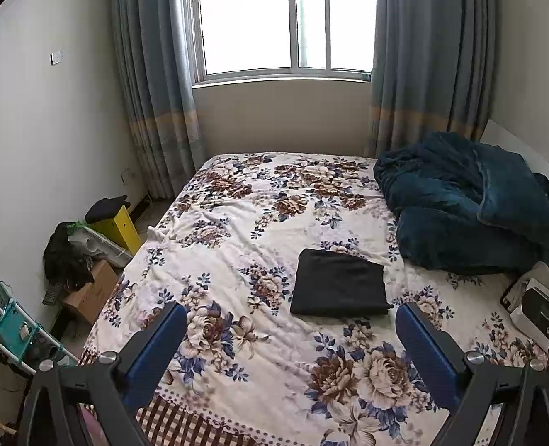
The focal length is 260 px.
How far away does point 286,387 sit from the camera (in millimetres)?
543

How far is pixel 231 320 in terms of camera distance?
69.9 cm

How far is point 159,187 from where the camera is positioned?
188.9 cm

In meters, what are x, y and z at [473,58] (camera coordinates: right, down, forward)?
(1.126, -0.970, 0.886)

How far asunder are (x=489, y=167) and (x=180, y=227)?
1.29 m

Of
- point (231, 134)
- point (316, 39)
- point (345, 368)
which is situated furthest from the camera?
point (231, 134)

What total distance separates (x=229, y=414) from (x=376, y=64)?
1.63m

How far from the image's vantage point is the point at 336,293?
73.1cm

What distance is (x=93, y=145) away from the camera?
1278 millimetres

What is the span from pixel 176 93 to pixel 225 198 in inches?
34.01

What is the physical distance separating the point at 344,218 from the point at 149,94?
1.48 meters

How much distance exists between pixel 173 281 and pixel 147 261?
0.20 meters

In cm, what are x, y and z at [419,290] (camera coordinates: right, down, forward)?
(48.3, 22.7, 73.3)

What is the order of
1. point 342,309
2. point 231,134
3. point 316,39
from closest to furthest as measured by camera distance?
point 342,309, point 316,39, point 231,134

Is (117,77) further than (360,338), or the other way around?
(117,77)

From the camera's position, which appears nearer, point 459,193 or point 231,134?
point 459,193

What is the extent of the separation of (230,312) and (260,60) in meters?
1.54

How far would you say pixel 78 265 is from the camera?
105.9cm

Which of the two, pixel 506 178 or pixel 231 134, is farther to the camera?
pixel 231 134

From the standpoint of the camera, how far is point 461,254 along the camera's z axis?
689 mm

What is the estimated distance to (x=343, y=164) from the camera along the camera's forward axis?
1.33m

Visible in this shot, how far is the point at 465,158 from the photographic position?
2.518ft

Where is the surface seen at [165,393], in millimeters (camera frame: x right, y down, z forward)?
(-295, 443, 512)
